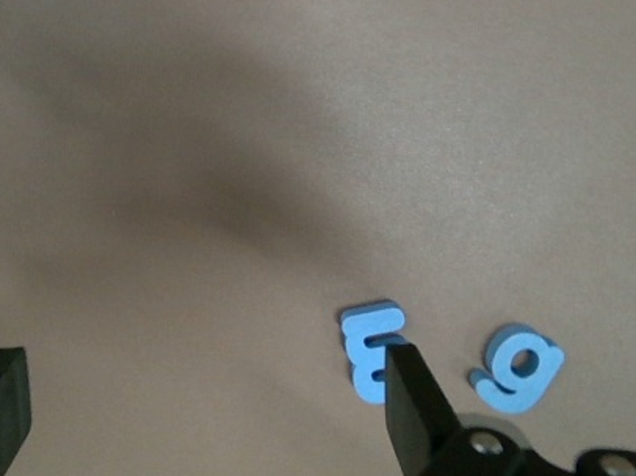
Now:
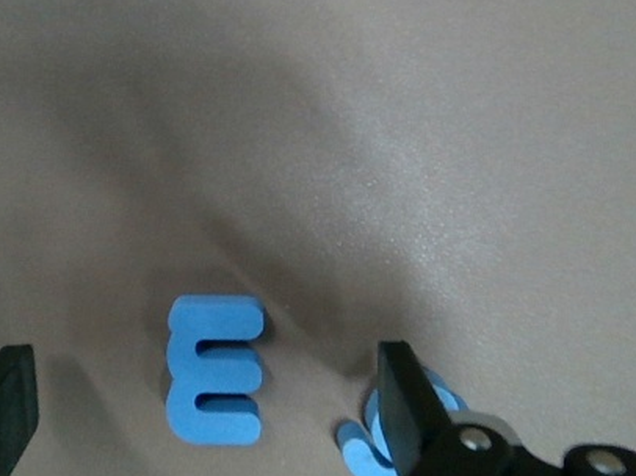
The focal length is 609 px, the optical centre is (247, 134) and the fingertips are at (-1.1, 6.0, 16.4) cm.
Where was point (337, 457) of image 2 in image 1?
[473, 394]
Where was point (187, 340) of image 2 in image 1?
[357, 339]
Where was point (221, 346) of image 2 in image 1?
[380, 338]
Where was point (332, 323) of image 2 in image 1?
[445, 304]
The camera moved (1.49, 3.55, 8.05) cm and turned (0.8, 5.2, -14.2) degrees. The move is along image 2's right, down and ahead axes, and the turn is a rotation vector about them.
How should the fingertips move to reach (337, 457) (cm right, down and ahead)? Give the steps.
Match in image 1: (473, 394)
Lens distortion: small, but the parallax is too slight for a reliable depth
Depth ≈ 15.8 cm
Right of the camera = (x − centre x) × depth ÷ focal length = (337 − 247) × 15.8 ÷ 609 = 2.3 cm
Down from the camera = (y − centre y) × depth ÷ focal length = (457 − 134) × 15.8 ÷ 609 = 8.4 cm
Offset = (right, down, depth) − fingertips = (2.3, 8.4, 15.8) − (-1.1, 6.0, 16.4) = (3.4, 2.4, -0.6) cm
Between the fingers? no
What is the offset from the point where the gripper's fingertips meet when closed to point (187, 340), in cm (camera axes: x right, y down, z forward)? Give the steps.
Match in image 1: (357, 339)
Lens distortion: small
Corrected for the turn = (357, 339) rotated by (-0.8, -5.2, 14.2) degrees = (247, 361)
Shift in x = 247 − 187 = 60 px
Pixels from centre = 247 − 247 = 0 px
Depth = (focal length × move right − pixels from centre × move ahead) ÷ shift = (609 × 1.49 − 0 × 8.05) ÷ 60 = (907.41 − 0) ÷ 60 = 907.41 ÷ 60 = 15.1 cm
Right of the camera = (x − centre x) × depth ÷ focal length = (187 − 247) × 15.1 ÷ 609 = -1.5 cm
Down from the camera = (y − centre y) × depth ÷ focal length = (340 − 134) × 15.1 ÷ 609 = 5.1 cm
Offset = (right, down, depth) − fingertips = (-1.5, 5.1, 15.1) − (-1.1, 6.0, 16.4) = (-0.4, -0.9, -1.3) cm
Between the fingers? yes
